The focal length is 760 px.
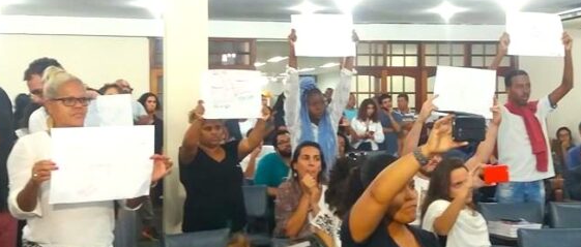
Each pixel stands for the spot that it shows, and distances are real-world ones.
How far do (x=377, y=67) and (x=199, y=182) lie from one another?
7.63 metres

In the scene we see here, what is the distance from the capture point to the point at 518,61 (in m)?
11.3

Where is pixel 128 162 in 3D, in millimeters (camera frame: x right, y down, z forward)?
(-559, 136, 2632)

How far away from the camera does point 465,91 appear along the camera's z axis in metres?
4.23

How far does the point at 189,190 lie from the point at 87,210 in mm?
1626

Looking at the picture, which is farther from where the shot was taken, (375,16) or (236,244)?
(375,16)

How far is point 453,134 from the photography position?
7.72 ft

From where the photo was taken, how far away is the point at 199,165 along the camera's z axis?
13.5 ft

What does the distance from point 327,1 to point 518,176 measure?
5.50 m

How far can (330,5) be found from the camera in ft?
33.1

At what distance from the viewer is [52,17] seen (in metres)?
10.6

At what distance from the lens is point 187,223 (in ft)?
13.8

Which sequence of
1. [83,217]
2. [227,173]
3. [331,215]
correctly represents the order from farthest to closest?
[227,173]
[331,215]
[83,217]

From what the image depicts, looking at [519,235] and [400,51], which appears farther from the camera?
[400,51]

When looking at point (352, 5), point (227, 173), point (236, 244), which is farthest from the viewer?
point (352, 5)

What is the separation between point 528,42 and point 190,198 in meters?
2.18

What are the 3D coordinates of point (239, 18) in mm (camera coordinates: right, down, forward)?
(-728, -1515, 10932)

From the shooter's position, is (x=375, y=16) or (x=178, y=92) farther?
(x=375, y=16)

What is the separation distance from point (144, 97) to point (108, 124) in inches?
112

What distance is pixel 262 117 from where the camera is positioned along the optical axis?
4.24m

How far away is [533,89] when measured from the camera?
11084mm

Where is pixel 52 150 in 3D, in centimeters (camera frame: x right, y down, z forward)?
(-77, 9, 245)

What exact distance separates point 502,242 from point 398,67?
7.66 m
